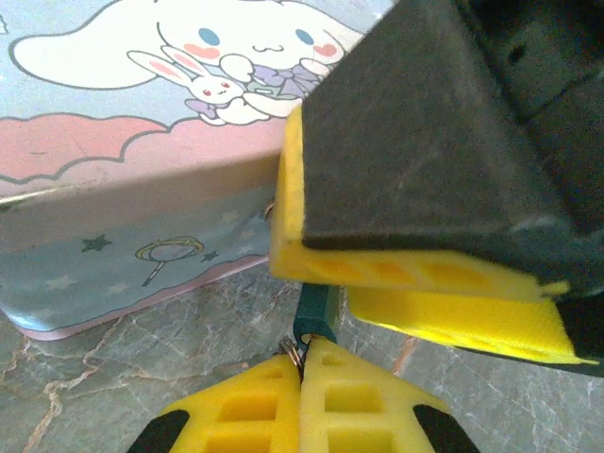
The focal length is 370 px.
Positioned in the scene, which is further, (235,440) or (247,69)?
(247,69)

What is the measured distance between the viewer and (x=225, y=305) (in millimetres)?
142

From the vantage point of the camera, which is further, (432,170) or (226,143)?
(226,143)

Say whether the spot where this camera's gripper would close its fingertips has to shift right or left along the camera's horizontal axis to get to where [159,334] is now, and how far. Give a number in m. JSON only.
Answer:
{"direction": "left", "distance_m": 0.049}

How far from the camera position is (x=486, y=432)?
14.8cm

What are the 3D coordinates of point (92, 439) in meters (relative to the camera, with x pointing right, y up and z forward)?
(-0.059, -0.061, 0.106)

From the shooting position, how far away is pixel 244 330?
139mm

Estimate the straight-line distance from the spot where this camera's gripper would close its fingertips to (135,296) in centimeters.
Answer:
6.0

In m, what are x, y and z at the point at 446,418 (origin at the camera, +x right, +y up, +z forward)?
(0.024, -0.031, 0.060)

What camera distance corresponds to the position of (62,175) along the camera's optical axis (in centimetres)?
6.2

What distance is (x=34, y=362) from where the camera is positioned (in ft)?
0.367

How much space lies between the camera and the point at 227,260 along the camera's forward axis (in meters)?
0.130

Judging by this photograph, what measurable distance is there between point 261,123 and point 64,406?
0.330 ft

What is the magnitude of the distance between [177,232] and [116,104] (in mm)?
33

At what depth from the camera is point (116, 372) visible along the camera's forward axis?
11.8cm

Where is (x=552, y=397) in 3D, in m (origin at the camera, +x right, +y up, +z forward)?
(0.117, -0.078, 0.169)

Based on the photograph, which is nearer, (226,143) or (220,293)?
(226,143)

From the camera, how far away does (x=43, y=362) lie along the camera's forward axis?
0.113 meters

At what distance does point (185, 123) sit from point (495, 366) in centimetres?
16.8

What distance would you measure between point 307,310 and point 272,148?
0.043 metres

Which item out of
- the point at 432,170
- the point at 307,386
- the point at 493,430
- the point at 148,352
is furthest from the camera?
the point at 493,430

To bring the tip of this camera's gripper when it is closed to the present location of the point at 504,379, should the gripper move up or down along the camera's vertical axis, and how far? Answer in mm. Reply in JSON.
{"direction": "down", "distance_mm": 34}

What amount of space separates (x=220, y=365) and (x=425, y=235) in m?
0.105

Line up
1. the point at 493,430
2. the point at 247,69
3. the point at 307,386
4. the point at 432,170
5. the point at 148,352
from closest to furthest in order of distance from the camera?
the point at 432,170 < the point at 307,386 < the point at 247,69 < the point at 148,352 < the point at 493,430

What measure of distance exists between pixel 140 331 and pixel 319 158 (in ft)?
0.316

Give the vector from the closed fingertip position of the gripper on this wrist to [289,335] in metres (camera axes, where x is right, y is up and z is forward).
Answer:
(-0.004, -0.007, 0.050)

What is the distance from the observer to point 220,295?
14.3cm
